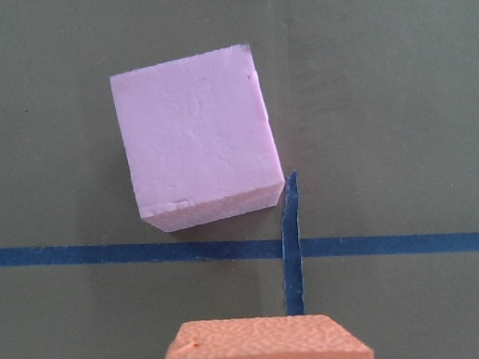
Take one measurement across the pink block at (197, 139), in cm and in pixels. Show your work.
Real size ~ 5.8 cm
Opposite edges: (128, 157), (268, 122)
Size in pixels = sqrt((268 - 128)**2 + (157 - 122)**2) = 144 px
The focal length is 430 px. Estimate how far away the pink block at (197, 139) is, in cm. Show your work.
Distance = focal length * real size / size in pixels = 430 * 5.8 / 144 = 17.3 cm
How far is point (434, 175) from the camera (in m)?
0.23
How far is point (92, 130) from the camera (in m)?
0.23
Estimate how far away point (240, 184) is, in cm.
16.9
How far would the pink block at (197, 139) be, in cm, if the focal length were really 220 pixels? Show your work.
Distance = focal length * real size / size in pixels = 220 * 5.8 / 144 = 8.9 cm
